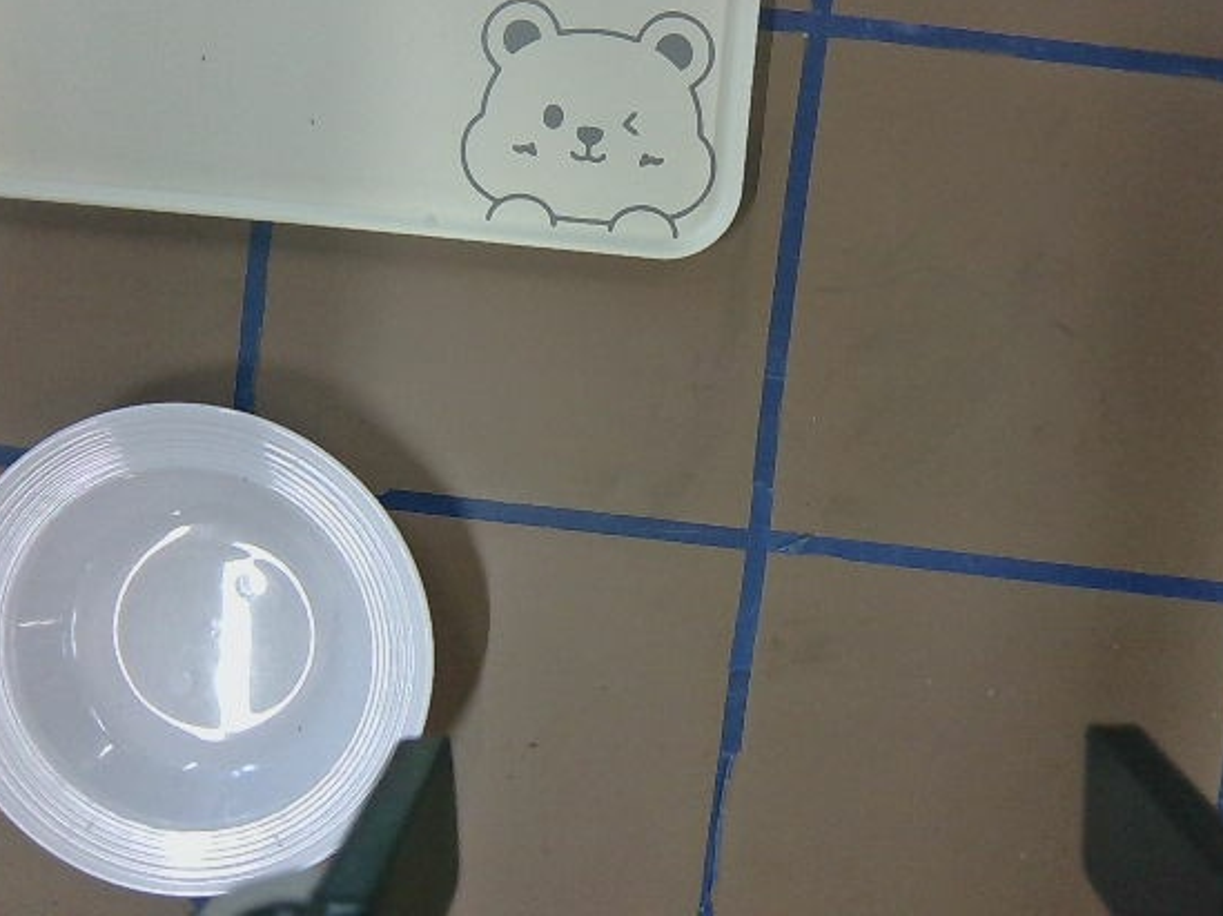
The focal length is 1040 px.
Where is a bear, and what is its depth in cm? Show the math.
Position in the image: (584, 134)
Edge pixels: (480, 106), (704, 127)
Size in pixels = sqrt((704 - 480)^2 + (127 - 106)^2) = 225 px
Physical size: about 10.3 cm
Distance from the camera = focal length * physical size / size in pixels = 1040 * 10.3 / 225 = 47.6 cm
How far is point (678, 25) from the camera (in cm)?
47.1
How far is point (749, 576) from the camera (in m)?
0.489
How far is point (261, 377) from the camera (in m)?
0.485
